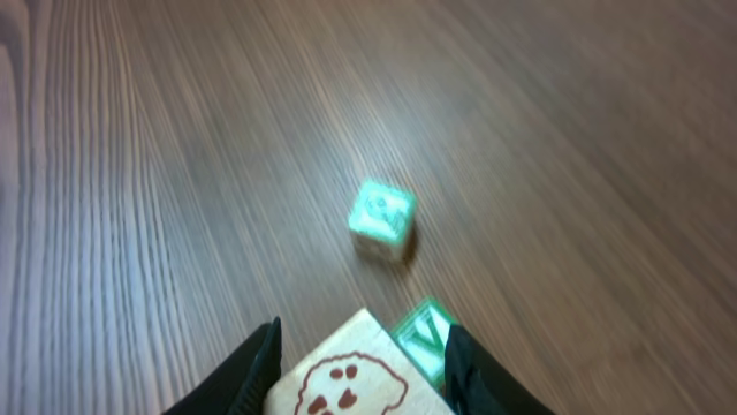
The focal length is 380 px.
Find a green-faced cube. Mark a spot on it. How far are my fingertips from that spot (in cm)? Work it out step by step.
Where the fingertips would meet: at (364, 343), depth ≈ 9.5 cm
Green-faced cube: at (382, 214), depth ≈ 19.3 cm
Forward = object depth − fingertip depth = 19.3 − 9.5 = 9.8 cm
Right of the fingertips ≈ 0.9 cm
Down from the fingertips ≈ -3.0 cm
Total distance = √(forward² + right² + down²) = √(9.8² + 0.9² + (-3.0)²) = 10.3 cm
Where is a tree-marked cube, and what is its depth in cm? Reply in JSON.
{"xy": [420, 333], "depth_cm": 16.9}
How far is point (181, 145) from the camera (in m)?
0.26
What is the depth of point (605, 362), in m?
0.19
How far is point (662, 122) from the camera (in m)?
0.23
